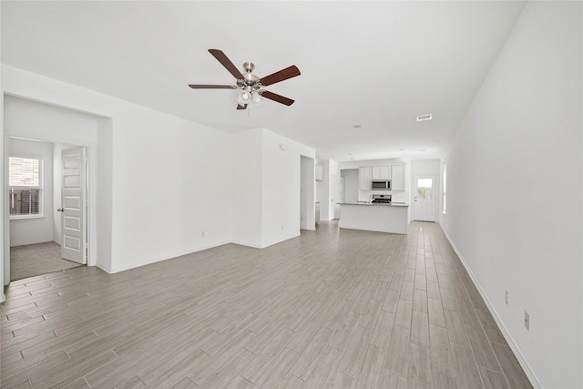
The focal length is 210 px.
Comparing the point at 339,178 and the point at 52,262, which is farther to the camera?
the point at 339,178

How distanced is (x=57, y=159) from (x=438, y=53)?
7.96 m

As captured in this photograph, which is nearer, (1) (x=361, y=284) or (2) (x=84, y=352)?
(2) (x=84, y=352)

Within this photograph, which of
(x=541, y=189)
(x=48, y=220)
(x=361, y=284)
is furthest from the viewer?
(x=48, y=220)

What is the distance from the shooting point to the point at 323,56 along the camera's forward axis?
2.25 m

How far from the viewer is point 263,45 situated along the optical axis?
82.5 inches

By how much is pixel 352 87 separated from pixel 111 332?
396 cm

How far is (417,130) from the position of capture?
197 inches

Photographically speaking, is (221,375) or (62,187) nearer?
(221,375)

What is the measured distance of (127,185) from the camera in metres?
3.58

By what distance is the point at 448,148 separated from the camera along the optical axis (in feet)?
20.8

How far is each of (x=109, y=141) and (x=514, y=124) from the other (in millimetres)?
5215

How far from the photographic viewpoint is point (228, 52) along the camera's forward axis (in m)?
2.21

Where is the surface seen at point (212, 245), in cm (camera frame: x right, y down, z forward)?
(-189, 122, 502)

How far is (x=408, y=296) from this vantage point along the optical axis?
2729mm

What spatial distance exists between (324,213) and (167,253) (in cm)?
670

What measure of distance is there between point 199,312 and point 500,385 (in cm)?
266

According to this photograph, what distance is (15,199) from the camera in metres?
4.96

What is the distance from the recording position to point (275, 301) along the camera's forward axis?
2580mm

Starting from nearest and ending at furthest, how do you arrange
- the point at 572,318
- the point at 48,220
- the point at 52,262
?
the point at 572,318 < the point at 52,262 < the point at 48,220

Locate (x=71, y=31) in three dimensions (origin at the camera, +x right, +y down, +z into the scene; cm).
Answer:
(-209, -155, 199)

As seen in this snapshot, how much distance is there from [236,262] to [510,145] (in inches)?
160

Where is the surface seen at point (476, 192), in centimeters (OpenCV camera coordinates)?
(264, -3, 298)
